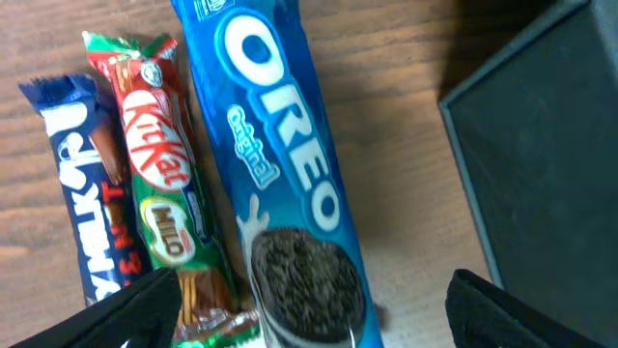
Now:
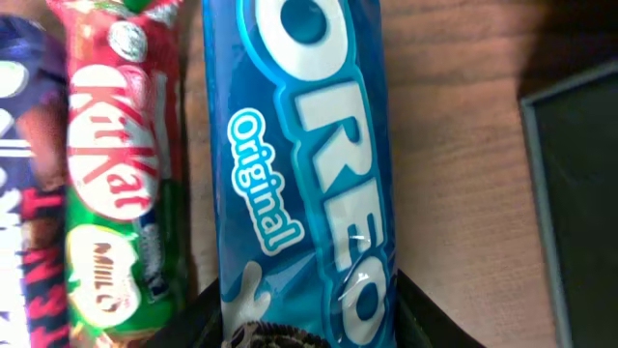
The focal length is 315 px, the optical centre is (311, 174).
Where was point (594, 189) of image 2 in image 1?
[486, 155]
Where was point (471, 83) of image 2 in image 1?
[404, 95]
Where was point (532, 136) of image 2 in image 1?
[450, 127]
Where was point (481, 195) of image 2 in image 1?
[421, 173]
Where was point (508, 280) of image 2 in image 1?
[450, 234]
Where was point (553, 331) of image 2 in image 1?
[488, 268]
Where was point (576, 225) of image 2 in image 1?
[484, 183]
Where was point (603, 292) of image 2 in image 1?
[504, 224]
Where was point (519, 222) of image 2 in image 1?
[451, 190]
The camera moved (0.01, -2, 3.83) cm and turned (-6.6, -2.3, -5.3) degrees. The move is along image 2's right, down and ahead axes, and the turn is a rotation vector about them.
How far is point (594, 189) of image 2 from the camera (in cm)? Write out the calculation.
In image 1: (486, 155)
Lens distortion: small
Without the rotation = (486, 155) rotated by (6.6, 2.3, 5.3) degrees = (508, 135)
Disparity in x = 508 - 594 = -86 px
Pixels from centre = 508 - 311 = 197 px
Depth = (focal length * move right - pixels from centre * move ahead) / disparity = (315 * 0.01 - 197 * 3.83) / (-86) = (3.15 - 754.51) / (-86) = -751.36 / (-86) = 8.7 cm
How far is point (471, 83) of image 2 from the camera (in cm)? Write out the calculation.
In image 1: (404, 95)
Lens distortion: small
Without the rotation = (404, 95) rotated by (6.6, 2.3, 5.3) degrees = (431, 64)
Disparity in x = 431 - 471 = -40 px
Pixels from centre = 431 - 311 = 120 px
Depth = (focal length * move right - pixels from centre * move ahead) / disparity = (315 * 0.01 - 120 * 3.83) / (-40) = (3.15 - 459.6) / (-40) = -456.45 / (-40) = 11.4 cm
